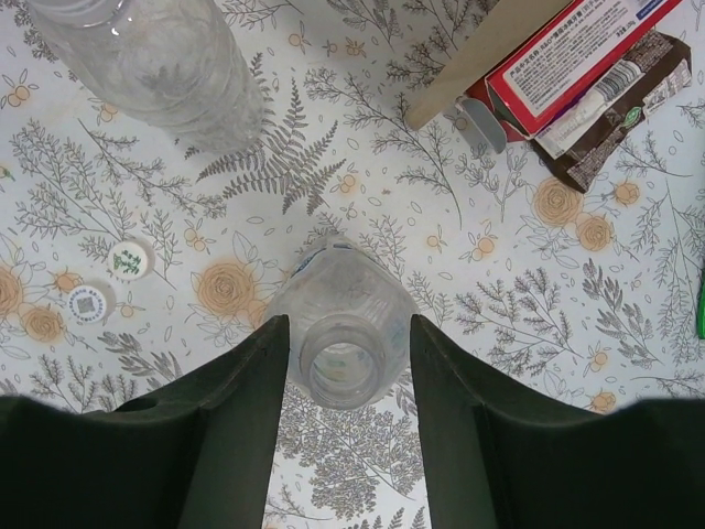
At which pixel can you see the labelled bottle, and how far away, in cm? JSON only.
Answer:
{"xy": [343, 299], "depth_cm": 18.7}

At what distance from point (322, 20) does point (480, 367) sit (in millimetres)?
293

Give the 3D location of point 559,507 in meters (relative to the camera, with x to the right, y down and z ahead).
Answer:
(0.023, 0.027, 0.048)

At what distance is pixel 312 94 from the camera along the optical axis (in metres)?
0.313

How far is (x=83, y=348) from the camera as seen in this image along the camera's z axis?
33.0cm

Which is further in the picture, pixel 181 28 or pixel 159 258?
pixel 159 258

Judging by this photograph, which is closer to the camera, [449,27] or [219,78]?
[219,78]

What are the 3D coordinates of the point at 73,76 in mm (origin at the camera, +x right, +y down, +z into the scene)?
(-197, -136, 302)

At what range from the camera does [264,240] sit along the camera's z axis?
0.326 metres

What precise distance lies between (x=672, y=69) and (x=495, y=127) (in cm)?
14.8

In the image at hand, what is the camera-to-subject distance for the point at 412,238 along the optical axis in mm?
332

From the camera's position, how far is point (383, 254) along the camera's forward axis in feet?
1.093

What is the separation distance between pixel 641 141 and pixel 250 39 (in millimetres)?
305

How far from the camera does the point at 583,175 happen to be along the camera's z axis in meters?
0.317

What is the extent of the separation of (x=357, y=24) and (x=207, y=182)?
6.17 inches

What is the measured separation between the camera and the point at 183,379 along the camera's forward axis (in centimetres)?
9.1

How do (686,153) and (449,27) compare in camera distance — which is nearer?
(449,27)

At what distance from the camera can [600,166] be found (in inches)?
12.42
